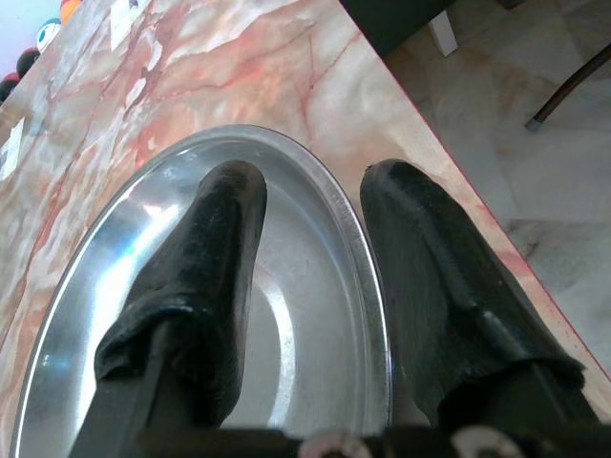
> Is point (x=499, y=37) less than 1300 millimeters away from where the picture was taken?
Yes.
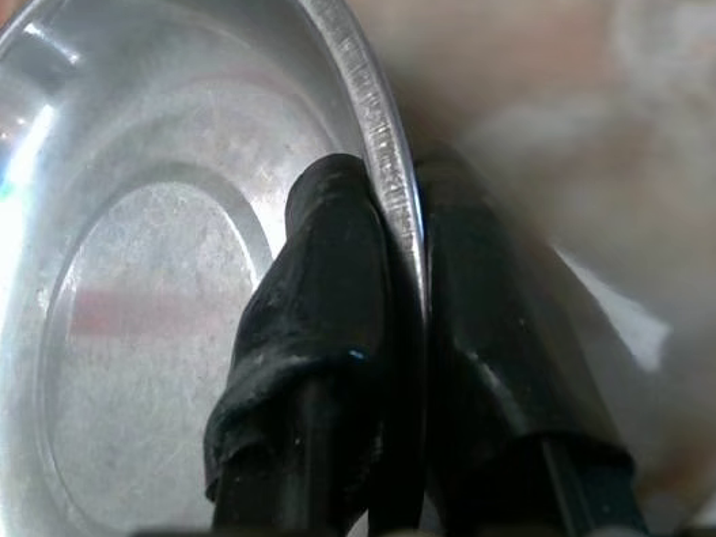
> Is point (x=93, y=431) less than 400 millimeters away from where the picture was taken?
Yes.
